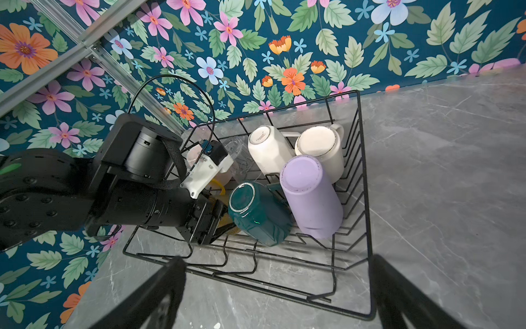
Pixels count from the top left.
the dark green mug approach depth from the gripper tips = 15.1 cm
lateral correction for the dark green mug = 2.4 cm left
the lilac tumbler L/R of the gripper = Right
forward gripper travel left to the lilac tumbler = 13.1 cm
